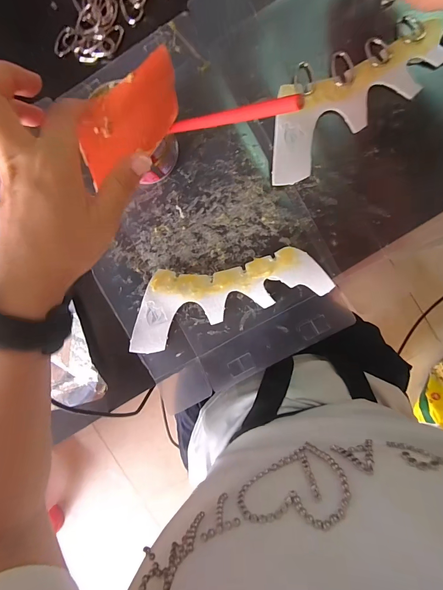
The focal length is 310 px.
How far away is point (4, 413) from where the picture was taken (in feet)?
0.692

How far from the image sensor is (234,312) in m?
0.334

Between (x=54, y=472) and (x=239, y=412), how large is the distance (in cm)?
112.8

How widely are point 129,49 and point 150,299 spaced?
0.260 m

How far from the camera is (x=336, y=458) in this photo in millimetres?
217

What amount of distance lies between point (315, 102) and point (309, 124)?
22 millimetres

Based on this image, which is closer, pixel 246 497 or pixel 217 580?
pixel 217 580

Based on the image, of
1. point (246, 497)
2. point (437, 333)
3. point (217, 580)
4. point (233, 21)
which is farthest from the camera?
point (437, 333)

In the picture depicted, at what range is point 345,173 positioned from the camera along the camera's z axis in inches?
12.05

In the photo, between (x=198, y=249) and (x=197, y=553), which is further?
(x=198, y=249)

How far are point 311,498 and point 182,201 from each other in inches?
11.05

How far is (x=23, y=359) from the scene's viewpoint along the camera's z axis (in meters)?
0.201

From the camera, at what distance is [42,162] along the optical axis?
0.187 m

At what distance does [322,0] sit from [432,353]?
41.09 inches

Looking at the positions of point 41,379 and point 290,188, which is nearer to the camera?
point 41,379

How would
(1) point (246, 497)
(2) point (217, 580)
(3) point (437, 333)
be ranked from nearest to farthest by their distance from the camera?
(2) point (217, 580)
(1) point (246, 497)
(3) point (437, 333)

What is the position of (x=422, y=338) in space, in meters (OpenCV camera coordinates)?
(0.660, 0.143, 1.020)

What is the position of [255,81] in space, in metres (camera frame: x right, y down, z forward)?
(0.034, -0.210, 0.306)

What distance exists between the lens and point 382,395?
0.390 meters

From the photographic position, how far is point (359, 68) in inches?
11.64

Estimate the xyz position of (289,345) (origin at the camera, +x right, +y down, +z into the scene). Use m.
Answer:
(0.071, 0.053, 0.324)

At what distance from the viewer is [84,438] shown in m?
1.145

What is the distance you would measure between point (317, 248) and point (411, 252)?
827 mm
